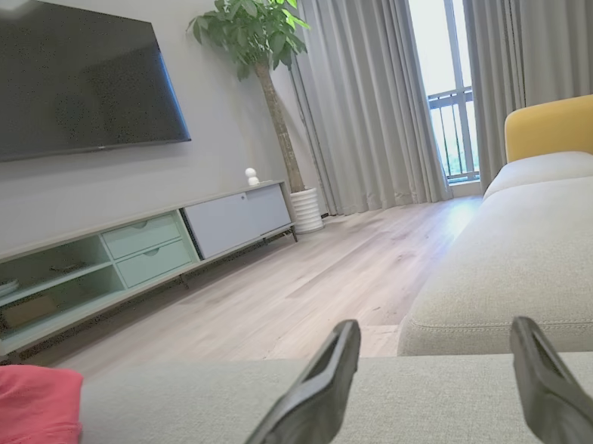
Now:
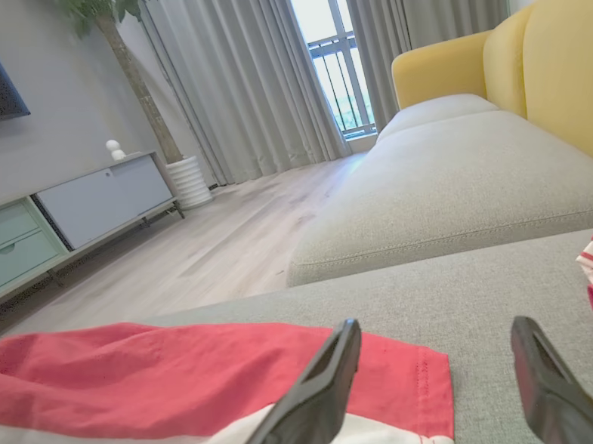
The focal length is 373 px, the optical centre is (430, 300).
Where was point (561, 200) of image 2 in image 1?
out of view
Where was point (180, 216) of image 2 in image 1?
[294, 239]
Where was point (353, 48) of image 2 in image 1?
[468, 102]
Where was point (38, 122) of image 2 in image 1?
[195, 148]
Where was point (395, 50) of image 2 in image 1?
[509, 105]
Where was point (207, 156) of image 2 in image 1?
[324, 188]
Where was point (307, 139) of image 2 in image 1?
[413, 181]
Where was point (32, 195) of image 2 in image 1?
[181, 208]
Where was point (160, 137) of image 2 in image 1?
[289, 168]
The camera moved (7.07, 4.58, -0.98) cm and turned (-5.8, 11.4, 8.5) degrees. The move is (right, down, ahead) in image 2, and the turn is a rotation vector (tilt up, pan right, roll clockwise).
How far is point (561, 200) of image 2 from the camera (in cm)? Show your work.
Match in image 1: out of view, so can't triangulate
Depth ~ 51.7 cm
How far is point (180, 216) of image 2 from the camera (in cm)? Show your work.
Match in image 1: (294, 239)
Lens distortion: small
Without the rotation = (294, 239) rotated by (5.8, -11.4, -8.5) degrees = (186, 220)
Parallax in x = 186 - 180 = 6 px, too small to triangulate
Depth ~ 272.2 cm
